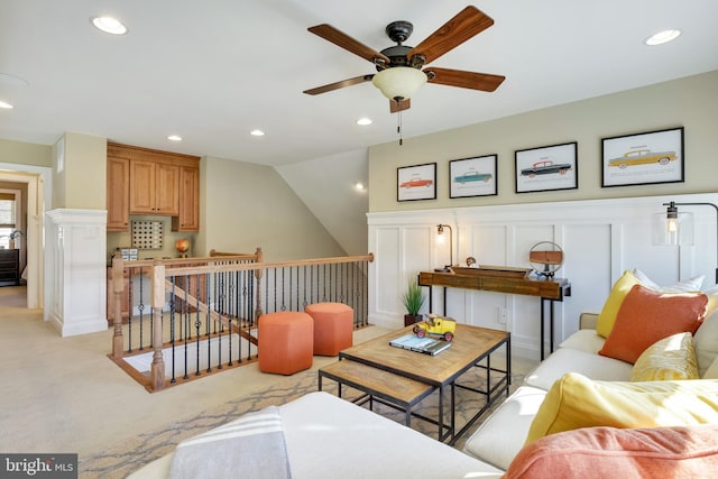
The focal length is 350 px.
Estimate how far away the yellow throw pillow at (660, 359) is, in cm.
133.4
